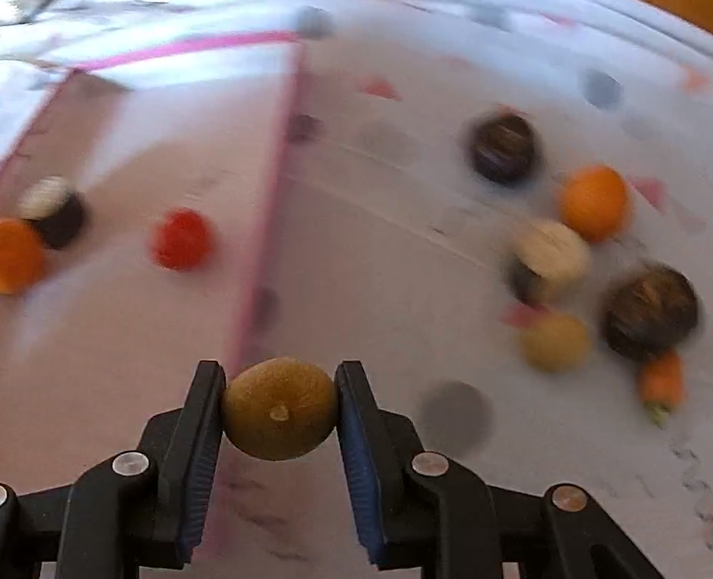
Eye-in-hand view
Straight-line distance, the brownish-green kiwi at pixel (279, 409) to point (313, 391): 0.009 m.
In the depth comparison of the brownish-green kiwi at pixel (279, 409) and point (398, 554), the closer one is point (398, 554).
When point (609, 152) and point (374, 573) are compared by camera distance, the farther is point (609, 152).
From the camera's viewpoint, the closer of point (313, 391) and point (264, 14) is point (313, 391).
